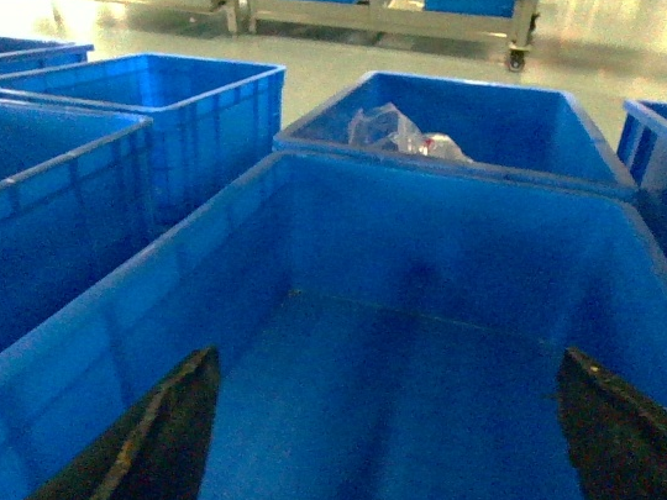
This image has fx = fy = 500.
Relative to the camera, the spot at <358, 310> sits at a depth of 51 cm.
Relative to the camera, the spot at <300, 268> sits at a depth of 53 cm.
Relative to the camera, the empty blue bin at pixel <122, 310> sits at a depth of 27 cm.
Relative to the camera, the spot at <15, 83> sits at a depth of 72 cm.
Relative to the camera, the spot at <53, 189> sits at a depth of 43 cm.
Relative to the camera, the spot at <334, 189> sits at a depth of 48 cm.
